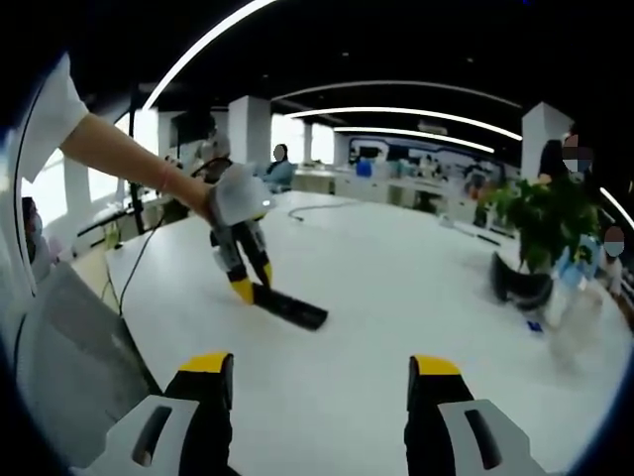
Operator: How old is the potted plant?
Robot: Can't tell from a photo.
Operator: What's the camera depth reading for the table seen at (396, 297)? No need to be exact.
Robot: 345 mm
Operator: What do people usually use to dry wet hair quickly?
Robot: A hair dryer
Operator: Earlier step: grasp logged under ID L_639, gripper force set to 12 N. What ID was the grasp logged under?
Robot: L_639
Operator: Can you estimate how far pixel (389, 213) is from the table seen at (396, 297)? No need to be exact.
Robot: 636 mm
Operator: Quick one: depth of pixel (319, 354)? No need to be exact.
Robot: 239 mm
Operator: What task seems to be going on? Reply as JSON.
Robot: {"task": "using a hand-held gripper to pick up or place a dark, flat object"}
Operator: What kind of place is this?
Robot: It looks like a large, open office with big windows and curved ceiling lights.
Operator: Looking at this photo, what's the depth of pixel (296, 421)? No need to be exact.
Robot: 157 mm
